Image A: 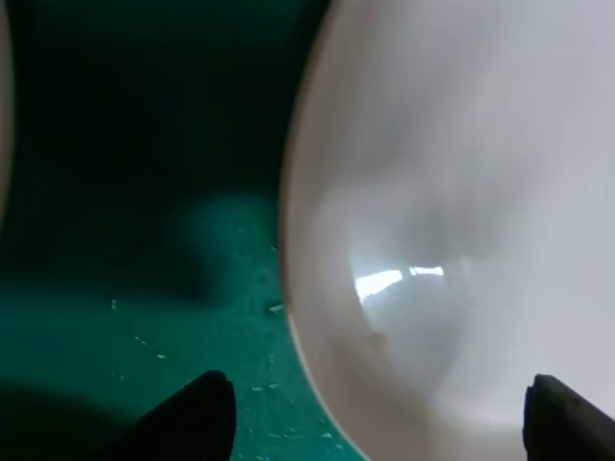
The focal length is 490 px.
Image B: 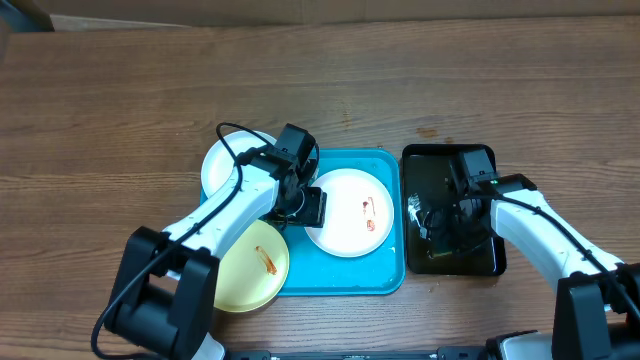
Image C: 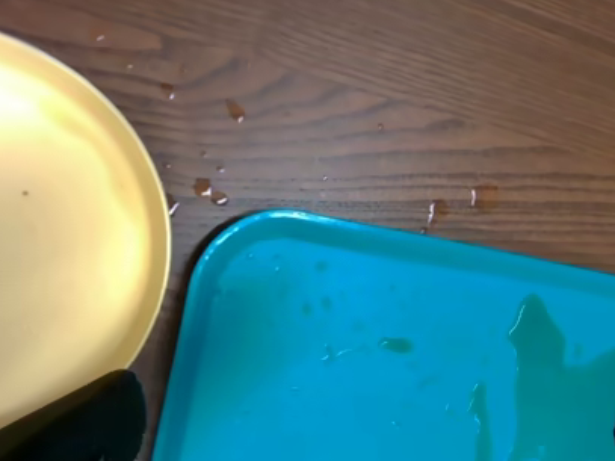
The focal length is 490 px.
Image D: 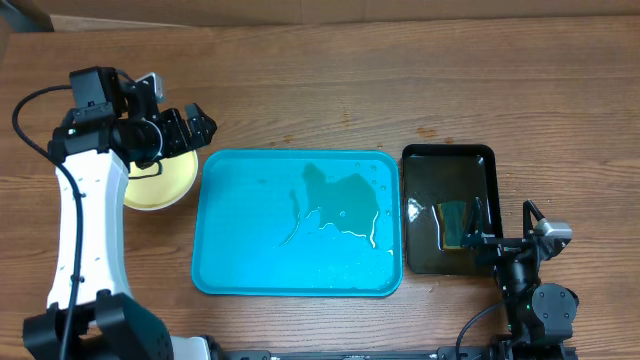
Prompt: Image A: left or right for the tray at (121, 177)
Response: left

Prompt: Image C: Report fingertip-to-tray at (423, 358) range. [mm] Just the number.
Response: 220

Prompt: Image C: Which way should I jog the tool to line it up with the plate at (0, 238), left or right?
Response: left

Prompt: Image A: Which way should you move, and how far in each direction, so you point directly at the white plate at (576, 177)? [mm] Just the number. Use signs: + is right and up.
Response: 49, 29

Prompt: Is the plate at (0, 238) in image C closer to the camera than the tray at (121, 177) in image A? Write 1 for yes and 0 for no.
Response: 0

